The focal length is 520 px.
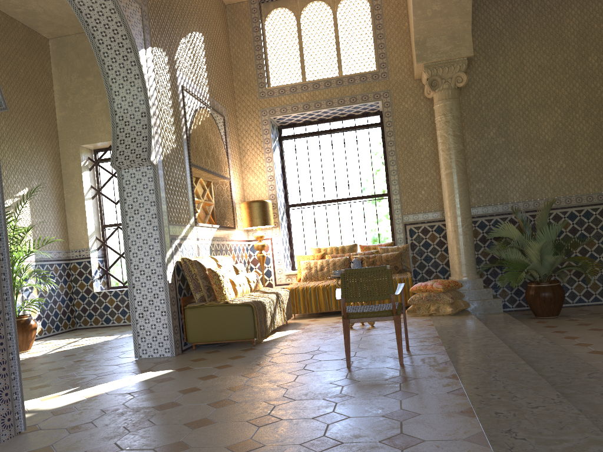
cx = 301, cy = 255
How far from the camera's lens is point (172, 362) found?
788 centimetres

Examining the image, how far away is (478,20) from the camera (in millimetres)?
12225

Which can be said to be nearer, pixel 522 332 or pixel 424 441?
pixel 424 441

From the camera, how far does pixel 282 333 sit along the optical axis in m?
9.73

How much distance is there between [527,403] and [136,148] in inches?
264

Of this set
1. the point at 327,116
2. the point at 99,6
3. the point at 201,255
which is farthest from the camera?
the point at 327,116

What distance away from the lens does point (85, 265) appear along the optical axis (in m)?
14.2

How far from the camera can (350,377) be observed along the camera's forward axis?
19.3 ft

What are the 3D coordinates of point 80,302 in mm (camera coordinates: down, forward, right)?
(1299, 14197, -6005)

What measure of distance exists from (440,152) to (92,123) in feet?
30.0

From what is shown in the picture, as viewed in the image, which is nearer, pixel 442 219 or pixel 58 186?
pixel 442 219

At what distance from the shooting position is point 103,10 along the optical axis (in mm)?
7739

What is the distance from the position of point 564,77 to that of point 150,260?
10026mm

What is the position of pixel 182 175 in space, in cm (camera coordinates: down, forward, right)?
(-144, 948, -217)

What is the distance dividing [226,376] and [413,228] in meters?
7.37

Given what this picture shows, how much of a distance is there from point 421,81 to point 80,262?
1002 centimetres

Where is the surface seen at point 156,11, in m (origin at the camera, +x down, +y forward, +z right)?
(-4.23, 9.05, -2.51)

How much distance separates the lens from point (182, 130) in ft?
31.7

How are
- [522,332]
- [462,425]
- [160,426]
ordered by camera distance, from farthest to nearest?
1. [522,332]
2. [160,426]
3. [462,425]

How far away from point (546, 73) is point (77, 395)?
11.7m

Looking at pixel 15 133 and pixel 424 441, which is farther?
pixel 15 133

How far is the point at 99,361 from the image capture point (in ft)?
28.5

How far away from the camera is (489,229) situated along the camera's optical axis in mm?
12264
